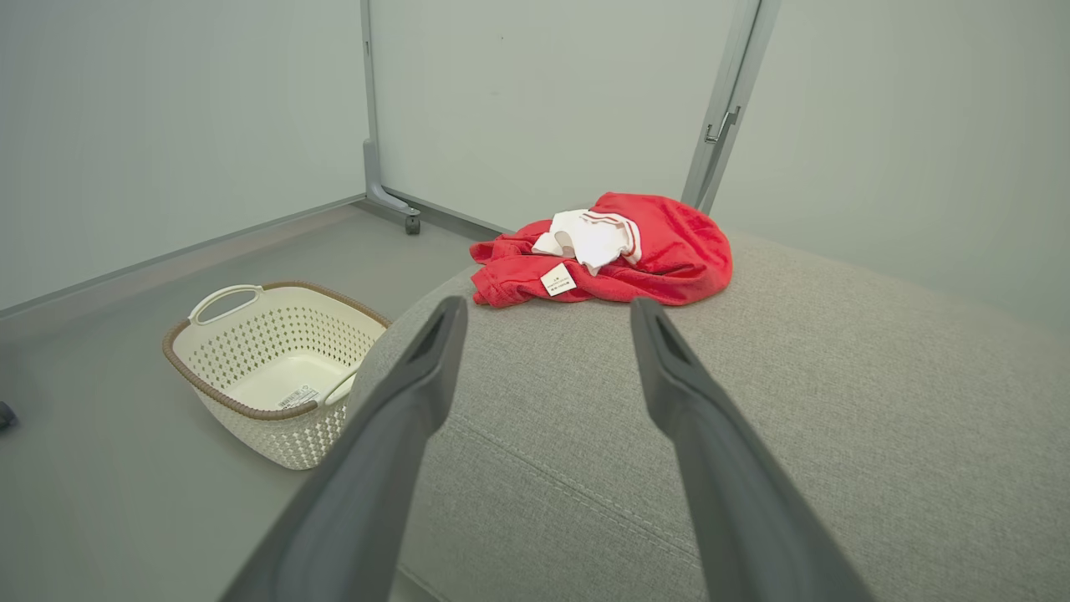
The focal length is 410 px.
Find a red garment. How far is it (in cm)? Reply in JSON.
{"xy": [661, 260], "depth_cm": 37.2}
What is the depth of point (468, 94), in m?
0.97
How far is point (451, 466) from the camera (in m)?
0.29
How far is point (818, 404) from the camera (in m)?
0.28
